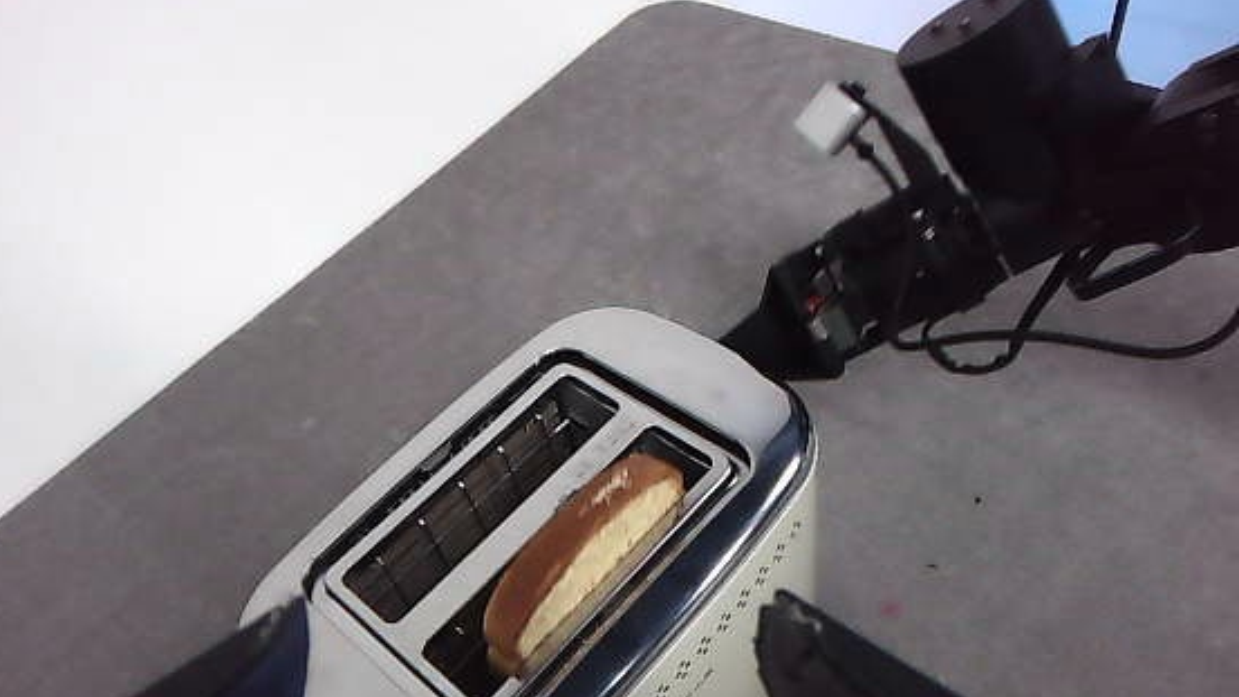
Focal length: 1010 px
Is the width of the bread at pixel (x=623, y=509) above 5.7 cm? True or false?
False.
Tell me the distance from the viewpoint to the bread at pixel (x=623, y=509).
Roughly 0.396 m from the viewpoint.
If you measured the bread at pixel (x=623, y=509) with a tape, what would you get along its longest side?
I'd say 0.101 m.
